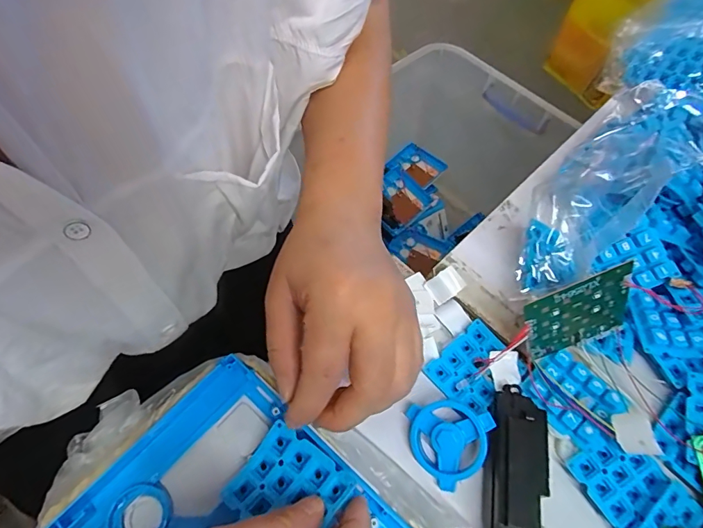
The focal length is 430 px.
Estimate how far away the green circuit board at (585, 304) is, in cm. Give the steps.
Edges: (523, 317), (632, 271)
Physical size ≈ 7.9 cm
Apparent size = √((632 − 523)² + (317 − 271)²) = 118 px
Distance from the camera = focal length × physical size / apparent size = 430 × 7.9 / 118 = 28.8 cm
